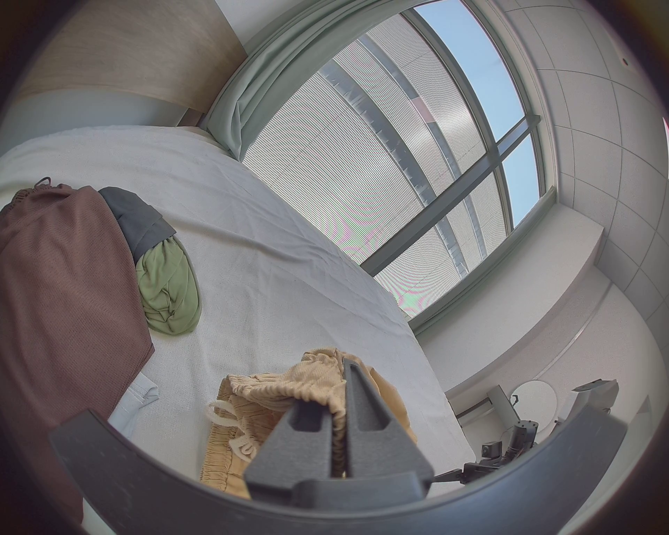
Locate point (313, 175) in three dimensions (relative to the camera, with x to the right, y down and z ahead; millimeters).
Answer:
(-136, -596, 1085)

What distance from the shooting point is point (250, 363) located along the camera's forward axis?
24.7cm

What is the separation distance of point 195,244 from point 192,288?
0.435 feet

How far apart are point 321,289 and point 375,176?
96.9 cm

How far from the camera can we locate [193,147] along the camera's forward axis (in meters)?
0.514

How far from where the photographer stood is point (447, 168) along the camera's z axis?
1225mm

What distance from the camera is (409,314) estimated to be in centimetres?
197.2

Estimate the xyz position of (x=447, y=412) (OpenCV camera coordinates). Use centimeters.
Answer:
(58.4, 75.1, 67.1)

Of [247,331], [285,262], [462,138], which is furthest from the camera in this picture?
[462,138]

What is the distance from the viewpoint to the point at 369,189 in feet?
4.006

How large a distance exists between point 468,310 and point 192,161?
2.465 metres

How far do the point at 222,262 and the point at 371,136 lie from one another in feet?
3.864

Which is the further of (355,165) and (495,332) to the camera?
(495,332)

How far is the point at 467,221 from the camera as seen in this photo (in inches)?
56.32

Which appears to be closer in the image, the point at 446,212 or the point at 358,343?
the point at 358,343

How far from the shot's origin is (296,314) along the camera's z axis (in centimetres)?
42.2

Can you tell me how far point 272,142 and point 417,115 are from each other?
100.9cm

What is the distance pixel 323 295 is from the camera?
0.595 metres

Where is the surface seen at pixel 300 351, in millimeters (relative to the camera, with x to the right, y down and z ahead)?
(-68, 173, 346)

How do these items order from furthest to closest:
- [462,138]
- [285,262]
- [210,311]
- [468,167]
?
[468,167] > [462,138] > [285,262] > [210,311]

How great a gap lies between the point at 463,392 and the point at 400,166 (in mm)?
2649

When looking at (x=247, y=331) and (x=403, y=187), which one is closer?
(x=247, y=331)

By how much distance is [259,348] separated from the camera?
0.280 meters
